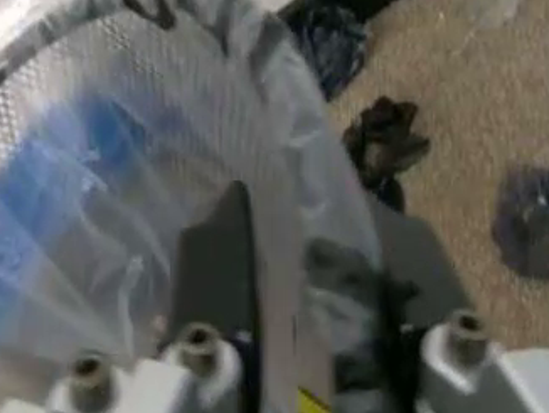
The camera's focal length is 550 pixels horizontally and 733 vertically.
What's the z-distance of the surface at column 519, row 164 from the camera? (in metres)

About 0.380 m

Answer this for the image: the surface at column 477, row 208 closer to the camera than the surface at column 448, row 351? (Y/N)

N

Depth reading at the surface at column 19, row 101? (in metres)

About 0.176 m

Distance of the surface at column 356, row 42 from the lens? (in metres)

About 0.476 m

